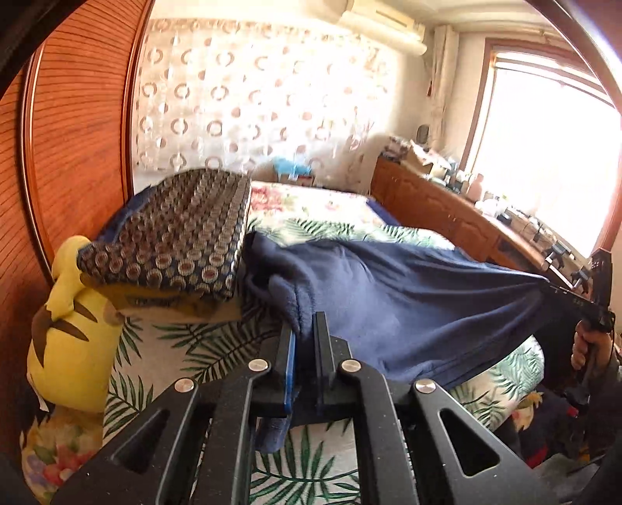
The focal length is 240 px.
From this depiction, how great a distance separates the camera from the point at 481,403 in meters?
0.194

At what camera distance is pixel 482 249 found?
3.876ft

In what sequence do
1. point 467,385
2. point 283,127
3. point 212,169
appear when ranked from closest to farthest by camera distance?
point 467,385
point 212,169
point 283,127

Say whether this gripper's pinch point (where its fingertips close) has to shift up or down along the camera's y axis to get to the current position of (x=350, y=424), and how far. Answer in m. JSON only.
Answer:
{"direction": "down", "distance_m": 0.113}

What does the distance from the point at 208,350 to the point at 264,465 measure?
124 millimetres

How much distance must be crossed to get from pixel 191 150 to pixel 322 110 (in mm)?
1159

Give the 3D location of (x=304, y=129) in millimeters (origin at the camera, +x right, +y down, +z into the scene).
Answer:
(-3, -1130, 1827)

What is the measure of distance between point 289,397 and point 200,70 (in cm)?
213.6

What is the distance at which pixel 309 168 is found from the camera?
1.994 metres

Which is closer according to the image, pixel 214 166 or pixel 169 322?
pixel 169 322

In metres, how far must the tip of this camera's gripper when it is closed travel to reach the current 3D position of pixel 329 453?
0.132

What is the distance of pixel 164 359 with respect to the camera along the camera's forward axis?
0.630 ft

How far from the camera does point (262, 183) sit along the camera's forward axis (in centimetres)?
135.5

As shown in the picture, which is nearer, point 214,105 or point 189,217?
point 189,217

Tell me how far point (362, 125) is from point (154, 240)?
2.169 meters

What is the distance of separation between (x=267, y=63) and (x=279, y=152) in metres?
0.812

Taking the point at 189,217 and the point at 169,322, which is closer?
the point at 169,322

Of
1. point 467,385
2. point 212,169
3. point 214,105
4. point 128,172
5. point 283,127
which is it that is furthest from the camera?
point 283,127

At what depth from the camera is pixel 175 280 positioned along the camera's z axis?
188 mm

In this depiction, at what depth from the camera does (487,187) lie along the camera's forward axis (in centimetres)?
134.6

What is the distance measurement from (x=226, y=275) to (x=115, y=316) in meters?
0.160

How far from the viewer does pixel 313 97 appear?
166.7 centimetres

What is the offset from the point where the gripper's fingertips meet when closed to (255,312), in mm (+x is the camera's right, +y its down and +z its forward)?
(-58, 23, 139)

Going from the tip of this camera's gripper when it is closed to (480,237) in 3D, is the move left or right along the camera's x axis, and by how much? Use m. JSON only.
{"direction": "right", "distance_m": 1.085}

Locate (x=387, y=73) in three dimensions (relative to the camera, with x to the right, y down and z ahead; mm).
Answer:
(751, -1729, 1605)

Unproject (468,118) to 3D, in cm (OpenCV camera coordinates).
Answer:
(140.7, -123.3, 142.9)

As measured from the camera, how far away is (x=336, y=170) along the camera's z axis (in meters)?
2.096
